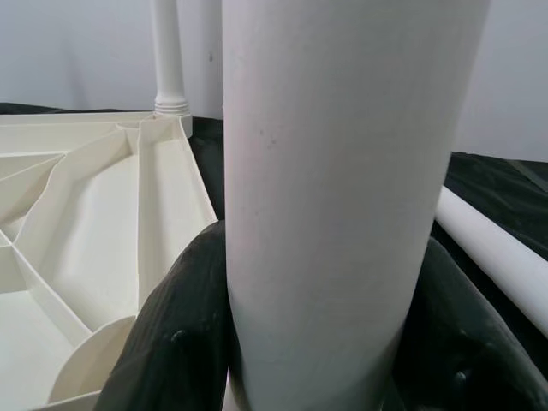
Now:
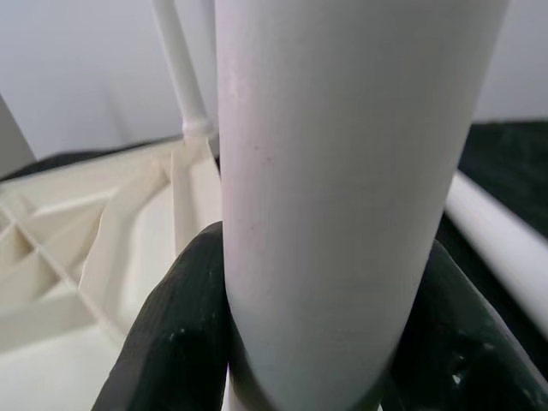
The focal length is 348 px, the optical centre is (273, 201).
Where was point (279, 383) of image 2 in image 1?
moved
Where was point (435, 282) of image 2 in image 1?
on the gripper
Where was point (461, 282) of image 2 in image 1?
on the gripper
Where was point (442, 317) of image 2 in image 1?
on the gripper
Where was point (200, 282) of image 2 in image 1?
on the gripper
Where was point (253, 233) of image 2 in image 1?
moved
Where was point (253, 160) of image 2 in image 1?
moved
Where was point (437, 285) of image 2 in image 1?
on the gripper
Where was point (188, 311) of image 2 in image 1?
on the gripper
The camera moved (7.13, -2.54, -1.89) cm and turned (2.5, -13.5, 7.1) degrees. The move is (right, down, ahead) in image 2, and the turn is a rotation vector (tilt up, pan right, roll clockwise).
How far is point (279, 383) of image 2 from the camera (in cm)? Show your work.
Match in image 1: it moved, so can't triangulate
Estimated depth ~ 6.0 cm
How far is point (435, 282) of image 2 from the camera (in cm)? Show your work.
Match in image 1: it moves with the camera, so can't triangulate
Estimated depth ~ 6.2 cm
